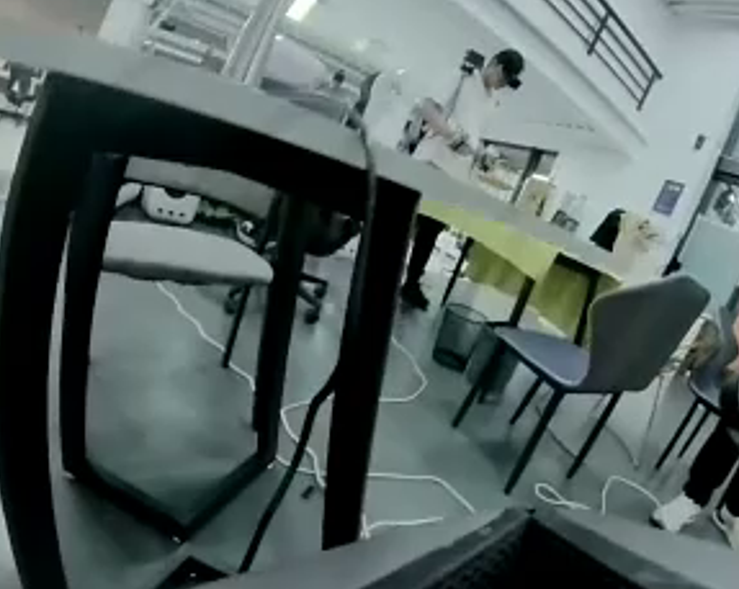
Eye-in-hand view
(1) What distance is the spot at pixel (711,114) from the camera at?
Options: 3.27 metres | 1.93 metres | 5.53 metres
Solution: 3.27 metres
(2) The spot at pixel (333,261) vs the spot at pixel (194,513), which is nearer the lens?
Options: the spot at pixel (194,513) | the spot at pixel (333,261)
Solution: the spot at pixel (194,513)
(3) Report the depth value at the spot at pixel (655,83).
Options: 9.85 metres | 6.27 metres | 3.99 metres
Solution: 3.99 metres
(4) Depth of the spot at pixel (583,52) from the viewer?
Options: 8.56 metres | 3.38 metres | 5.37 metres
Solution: 3.38 metres
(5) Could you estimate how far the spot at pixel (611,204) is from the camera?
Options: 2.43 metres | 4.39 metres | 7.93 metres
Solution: 4.39 metres
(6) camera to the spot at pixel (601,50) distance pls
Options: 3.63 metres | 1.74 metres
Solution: 3.63 metres
